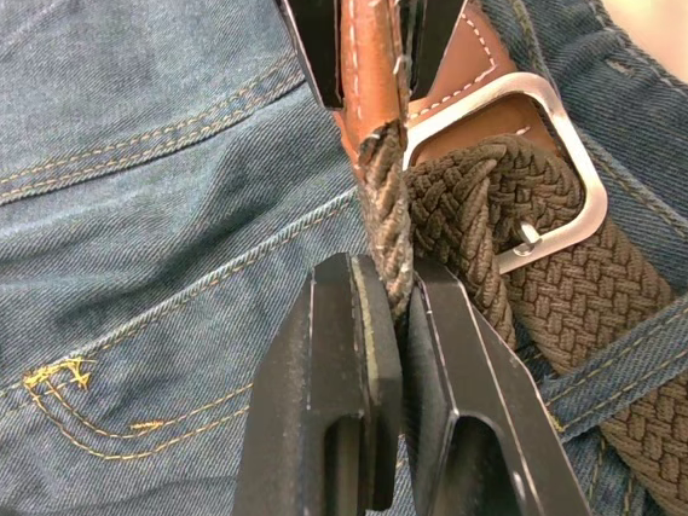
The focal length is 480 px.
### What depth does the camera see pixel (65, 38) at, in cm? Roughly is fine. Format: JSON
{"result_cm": 15}

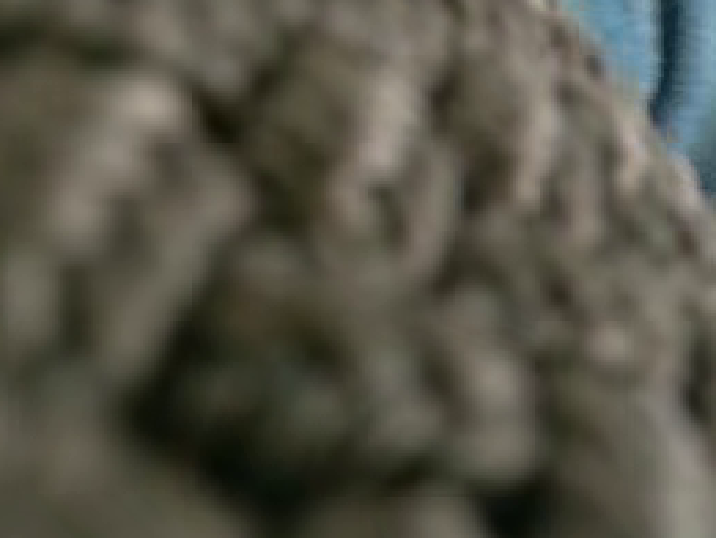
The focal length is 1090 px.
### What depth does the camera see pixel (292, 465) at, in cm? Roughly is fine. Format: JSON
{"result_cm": 6}

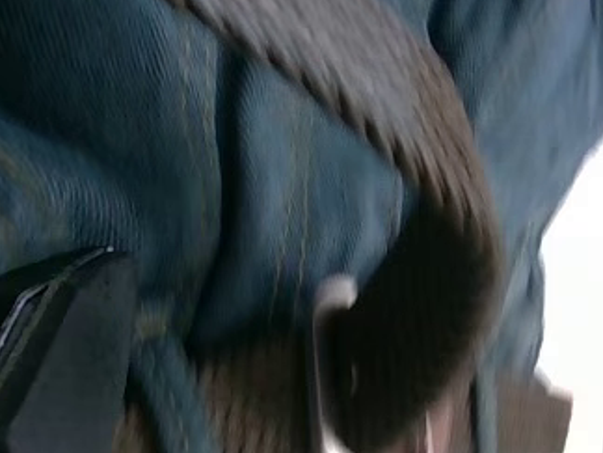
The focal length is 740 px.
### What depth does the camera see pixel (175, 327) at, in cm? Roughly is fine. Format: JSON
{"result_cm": 11}

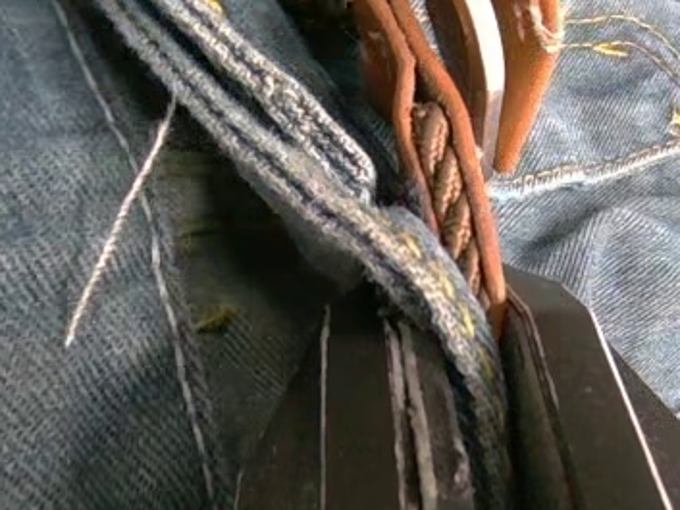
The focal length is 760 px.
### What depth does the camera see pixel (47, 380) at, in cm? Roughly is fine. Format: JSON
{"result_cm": 8}

